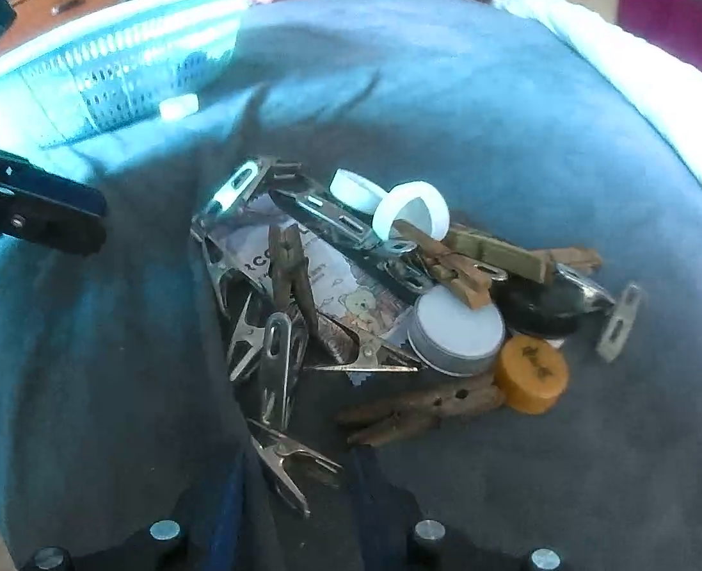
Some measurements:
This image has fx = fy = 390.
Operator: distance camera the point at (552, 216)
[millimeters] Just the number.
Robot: 220
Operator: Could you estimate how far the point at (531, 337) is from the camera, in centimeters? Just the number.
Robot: 14.3
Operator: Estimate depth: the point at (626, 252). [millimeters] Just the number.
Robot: 205
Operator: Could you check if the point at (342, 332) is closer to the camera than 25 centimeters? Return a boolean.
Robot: true
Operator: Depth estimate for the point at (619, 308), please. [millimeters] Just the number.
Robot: 157
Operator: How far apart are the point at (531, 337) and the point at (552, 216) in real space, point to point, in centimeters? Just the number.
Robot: 11.3
